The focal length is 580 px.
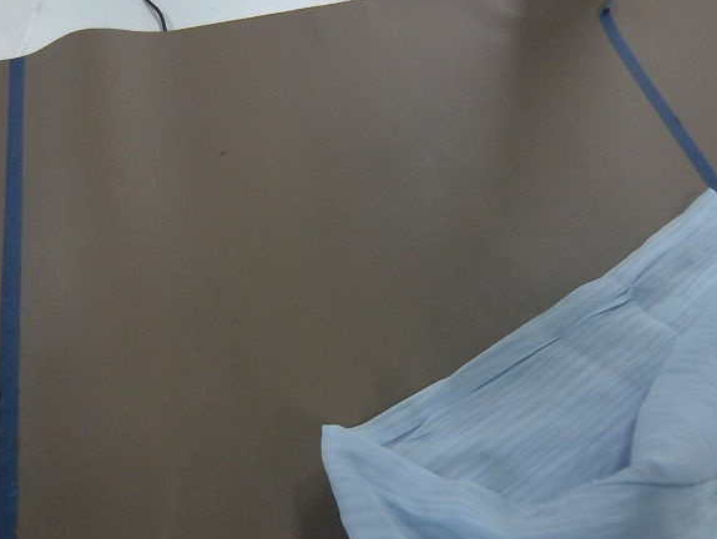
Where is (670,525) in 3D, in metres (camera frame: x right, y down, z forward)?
(0.134, 0.110, 0.247)

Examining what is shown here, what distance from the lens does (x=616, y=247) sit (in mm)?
320

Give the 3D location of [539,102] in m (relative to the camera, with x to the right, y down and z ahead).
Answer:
(0.116, -0.107, 0.371)

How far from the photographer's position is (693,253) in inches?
12.35

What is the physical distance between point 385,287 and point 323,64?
6.74 inches

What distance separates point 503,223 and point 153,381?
0.663 feet

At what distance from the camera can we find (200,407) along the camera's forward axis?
27.4 centimetres

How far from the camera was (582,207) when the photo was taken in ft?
1.09

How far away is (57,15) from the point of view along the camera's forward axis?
566mm

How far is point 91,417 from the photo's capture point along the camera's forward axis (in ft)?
0.89

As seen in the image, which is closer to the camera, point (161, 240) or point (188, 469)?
point (188, 469)

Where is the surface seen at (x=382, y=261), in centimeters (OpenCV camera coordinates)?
(1.3, -0.4, 31.4)

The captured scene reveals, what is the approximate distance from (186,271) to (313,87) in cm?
15.0

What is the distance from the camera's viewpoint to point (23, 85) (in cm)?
37.3

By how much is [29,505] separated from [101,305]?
0.320ft

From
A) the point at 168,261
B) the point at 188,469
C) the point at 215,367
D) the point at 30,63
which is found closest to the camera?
the point at 188,469

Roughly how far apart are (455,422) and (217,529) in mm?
115

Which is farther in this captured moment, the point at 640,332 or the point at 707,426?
the point at 640,332

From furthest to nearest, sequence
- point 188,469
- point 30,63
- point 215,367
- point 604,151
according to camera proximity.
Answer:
point 30,63, point 604,151, point 215,367, point 188,469

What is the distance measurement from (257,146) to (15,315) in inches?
6.30

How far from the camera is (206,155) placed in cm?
34.8

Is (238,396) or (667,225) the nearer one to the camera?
(238,396)

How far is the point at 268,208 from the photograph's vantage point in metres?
0.33
